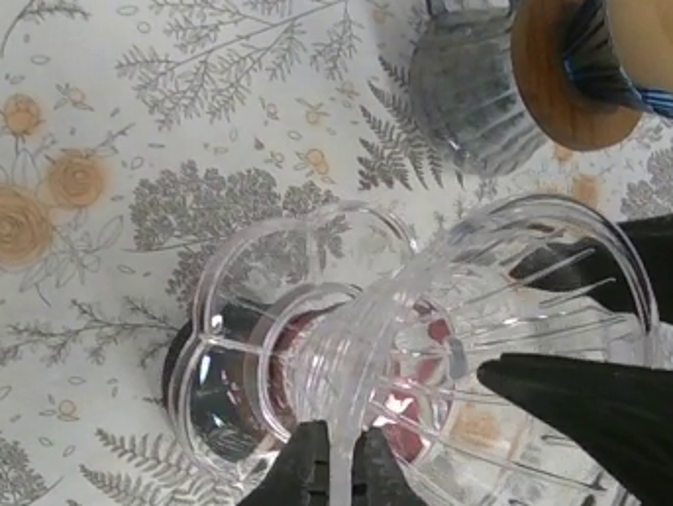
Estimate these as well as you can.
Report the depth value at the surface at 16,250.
37.7 cm
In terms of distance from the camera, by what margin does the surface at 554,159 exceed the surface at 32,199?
18.7 cm
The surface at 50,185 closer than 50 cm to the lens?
yes
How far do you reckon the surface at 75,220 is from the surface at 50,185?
2.1 cm
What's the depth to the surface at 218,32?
44.8 cm
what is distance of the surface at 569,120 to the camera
42.8 cm
